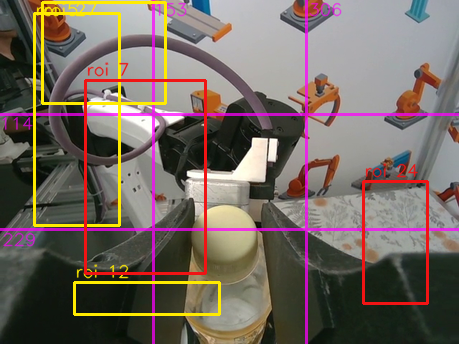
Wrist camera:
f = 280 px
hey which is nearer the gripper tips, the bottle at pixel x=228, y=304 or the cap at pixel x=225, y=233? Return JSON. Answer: {"value": "cap"}
